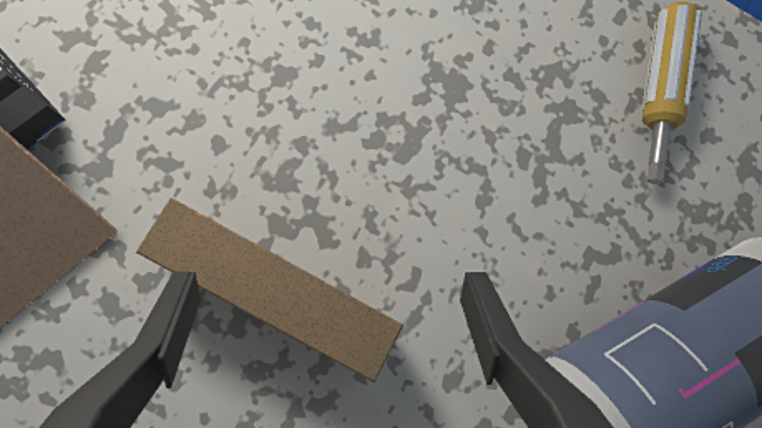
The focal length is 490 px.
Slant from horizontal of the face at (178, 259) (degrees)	0
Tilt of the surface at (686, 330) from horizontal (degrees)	43
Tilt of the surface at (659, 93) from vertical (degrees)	37
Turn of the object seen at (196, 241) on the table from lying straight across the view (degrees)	28
